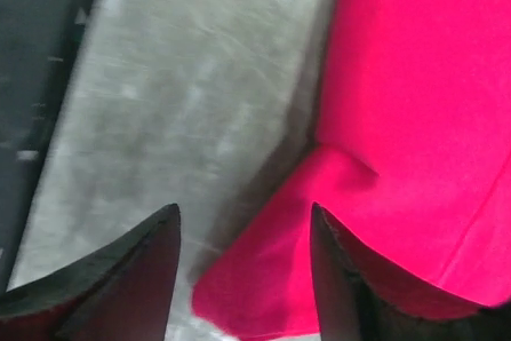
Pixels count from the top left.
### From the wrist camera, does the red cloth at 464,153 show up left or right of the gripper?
right

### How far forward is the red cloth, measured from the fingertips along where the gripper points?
roughly 1.3 inches

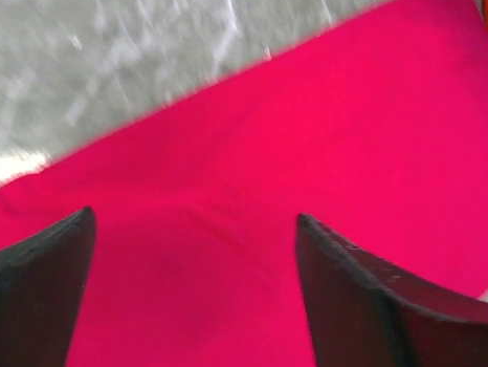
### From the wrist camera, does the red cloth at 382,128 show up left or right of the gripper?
right

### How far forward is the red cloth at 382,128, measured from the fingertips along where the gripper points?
roughly 9.3 inches

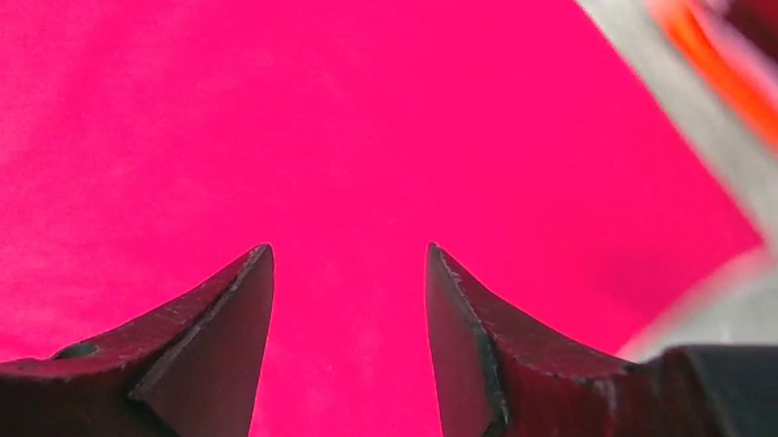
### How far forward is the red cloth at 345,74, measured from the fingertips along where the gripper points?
roughly 5.6 inches

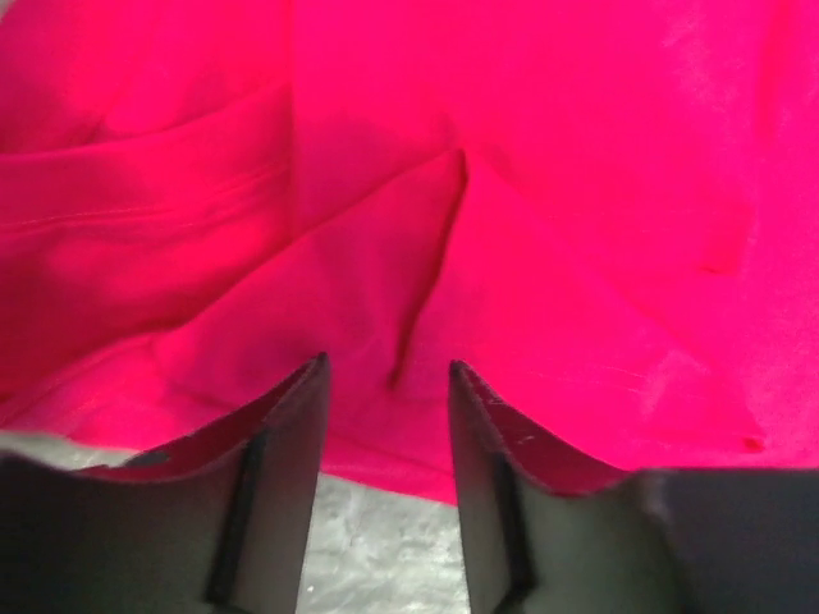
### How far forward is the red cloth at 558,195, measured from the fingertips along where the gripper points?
roughly 2.1 inches

